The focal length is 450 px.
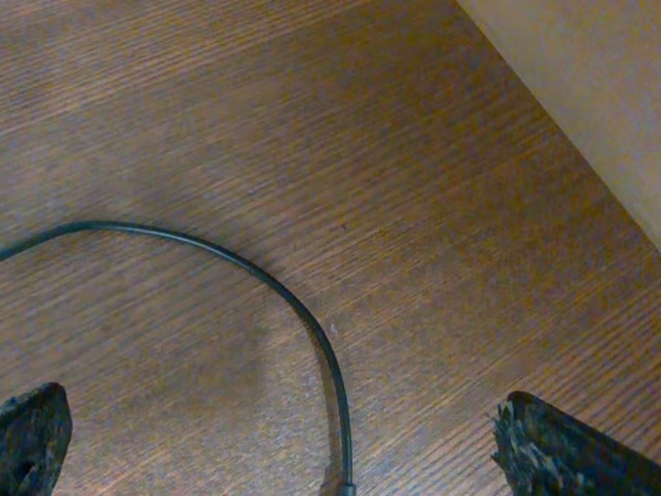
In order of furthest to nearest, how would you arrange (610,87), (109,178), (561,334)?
(610,87)
(561,334)
(109,178)

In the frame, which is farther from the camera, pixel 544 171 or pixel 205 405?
pixel 544 171

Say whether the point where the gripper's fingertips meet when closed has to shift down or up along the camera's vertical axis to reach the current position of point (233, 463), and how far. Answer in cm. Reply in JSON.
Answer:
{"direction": "down", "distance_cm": 4.0}

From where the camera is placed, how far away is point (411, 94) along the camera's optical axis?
0.222 meters

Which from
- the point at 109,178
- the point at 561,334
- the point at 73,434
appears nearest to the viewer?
the point at 73,434

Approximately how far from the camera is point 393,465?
0.164 meters

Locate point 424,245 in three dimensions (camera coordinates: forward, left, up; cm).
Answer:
(19.6, -4.0, 0.1)

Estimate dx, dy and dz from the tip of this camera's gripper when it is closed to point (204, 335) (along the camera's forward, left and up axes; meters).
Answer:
(0.069, 0.038, 0.002)

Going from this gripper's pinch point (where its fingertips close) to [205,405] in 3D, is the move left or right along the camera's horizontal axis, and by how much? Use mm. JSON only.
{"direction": "left", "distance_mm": 36}

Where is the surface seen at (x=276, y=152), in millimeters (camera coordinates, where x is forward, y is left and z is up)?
(196, 24, 42)

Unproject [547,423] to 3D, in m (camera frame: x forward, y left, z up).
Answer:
(0.083, -0.038, -0.031)

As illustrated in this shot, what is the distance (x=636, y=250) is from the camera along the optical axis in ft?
0.719

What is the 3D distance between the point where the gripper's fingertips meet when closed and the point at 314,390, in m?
0.074

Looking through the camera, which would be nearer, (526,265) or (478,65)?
(526,265)

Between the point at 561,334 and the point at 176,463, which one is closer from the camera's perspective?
the point at 176,463

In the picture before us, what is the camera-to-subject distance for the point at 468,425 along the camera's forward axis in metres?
0.175

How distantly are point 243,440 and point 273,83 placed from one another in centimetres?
15.4

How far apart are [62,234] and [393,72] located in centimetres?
16.9

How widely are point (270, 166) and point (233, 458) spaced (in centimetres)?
11.6

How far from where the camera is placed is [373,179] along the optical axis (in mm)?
202

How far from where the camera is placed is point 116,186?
6.89 inches

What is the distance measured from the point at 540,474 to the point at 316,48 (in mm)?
199

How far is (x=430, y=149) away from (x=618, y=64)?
0.301 ft

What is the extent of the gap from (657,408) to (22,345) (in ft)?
0.816

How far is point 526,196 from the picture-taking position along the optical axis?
8.51 inches

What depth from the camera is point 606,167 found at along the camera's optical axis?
0.754ft

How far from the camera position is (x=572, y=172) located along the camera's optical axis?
0.227 metres
